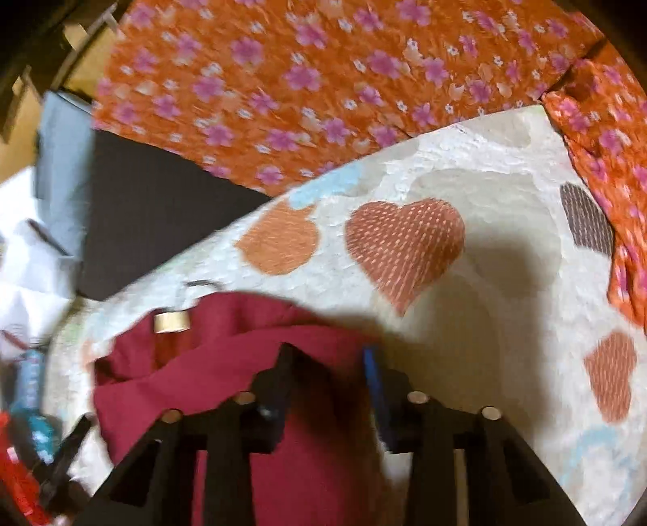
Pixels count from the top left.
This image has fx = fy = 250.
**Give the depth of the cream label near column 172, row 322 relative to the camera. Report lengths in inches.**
8.6 inches

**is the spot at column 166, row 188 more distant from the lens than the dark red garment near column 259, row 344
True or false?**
True

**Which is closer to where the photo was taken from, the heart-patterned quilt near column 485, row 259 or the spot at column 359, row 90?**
The heart-patterned quilt near column 485, row 259

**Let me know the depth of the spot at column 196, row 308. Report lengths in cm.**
20.9 centimeters

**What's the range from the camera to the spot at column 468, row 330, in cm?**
12.4 centimeters

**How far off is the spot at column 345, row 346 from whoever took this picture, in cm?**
12.7 centimeters

